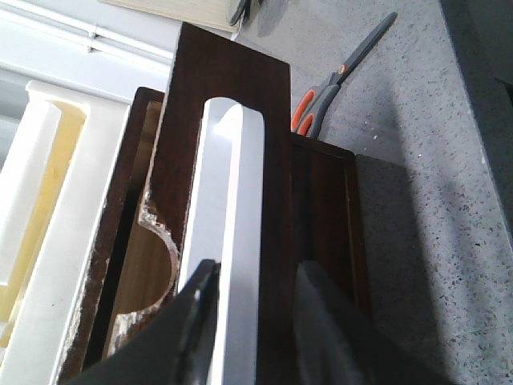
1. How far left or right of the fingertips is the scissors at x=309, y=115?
7.0cm to the right
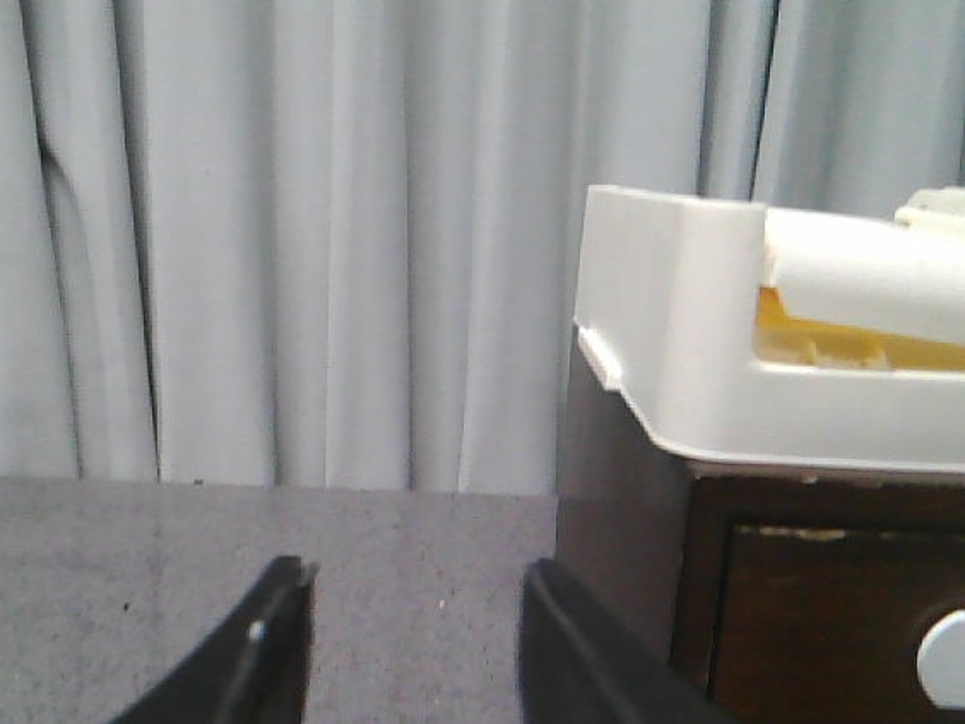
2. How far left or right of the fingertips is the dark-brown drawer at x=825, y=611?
12.0cm to the right
